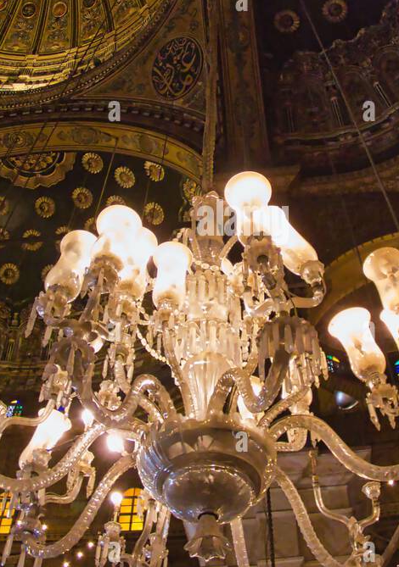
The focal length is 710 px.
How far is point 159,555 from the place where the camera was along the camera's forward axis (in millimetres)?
3844

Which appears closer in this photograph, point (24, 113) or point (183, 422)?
point (183, 422)

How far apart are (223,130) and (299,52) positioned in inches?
60.4

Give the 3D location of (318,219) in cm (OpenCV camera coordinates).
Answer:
(153, -83, 902)

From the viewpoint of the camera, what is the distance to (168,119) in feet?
32.9

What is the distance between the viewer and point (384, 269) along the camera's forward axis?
403 centimetres

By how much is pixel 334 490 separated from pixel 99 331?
4246mm

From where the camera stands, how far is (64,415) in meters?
4.15

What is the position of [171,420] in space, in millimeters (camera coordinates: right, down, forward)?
(-126, 645, 3401)

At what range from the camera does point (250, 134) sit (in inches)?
366

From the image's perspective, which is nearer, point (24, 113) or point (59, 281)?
point (59, 281)

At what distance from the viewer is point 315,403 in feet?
25.6

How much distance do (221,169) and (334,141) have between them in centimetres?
155

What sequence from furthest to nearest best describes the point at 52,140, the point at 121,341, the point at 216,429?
the point at 52,140 > the point at 121,341 > the point at 216,429

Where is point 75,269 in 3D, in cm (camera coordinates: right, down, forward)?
(-66, -8, 387)

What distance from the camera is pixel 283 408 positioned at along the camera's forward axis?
12.0ft

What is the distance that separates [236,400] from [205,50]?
22.3 feet

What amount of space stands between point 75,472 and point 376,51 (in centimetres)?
726

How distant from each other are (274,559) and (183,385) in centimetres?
353

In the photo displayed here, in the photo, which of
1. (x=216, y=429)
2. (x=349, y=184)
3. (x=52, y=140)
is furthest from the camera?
(x=52, y=140)

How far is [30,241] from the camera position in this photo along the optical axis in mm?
11880

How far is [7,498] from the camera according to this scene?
38.9 feet

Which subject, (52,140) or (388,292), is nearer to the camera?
(388,292)
